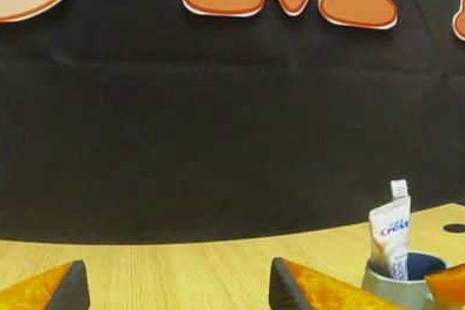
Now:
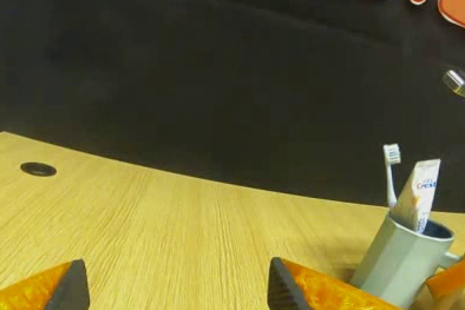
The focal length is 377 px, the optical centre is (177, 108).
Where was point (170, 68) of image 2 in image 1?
[45, 141]
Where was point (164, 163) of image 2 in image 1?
[71, 237]
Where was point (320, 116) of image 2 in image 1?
[218, 158]
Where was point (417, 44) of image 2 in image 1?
[304, 57]
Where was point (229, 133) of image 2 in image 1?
[126, 196]
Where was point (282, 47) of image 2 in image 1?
[155, 96]
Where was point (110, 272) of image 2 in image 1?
out of view
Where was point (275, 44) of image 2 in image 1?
[146, 94]
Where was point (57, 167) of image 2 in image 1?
out of view
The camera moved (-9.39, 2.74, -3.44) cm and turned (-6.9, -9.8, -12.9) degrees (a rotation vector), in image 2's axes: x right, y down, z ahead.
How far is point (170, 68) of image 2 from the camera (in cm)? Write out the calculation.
Match in image 1: (45, 141)
Lens distortion: too large to triangulate
Depth: about 60.8 cm
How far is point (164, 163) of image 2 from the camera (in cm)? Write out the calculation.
Match in image 1: (71, 237)
Lens distortion: too large to triangulate
Depth: about 66.2 cm
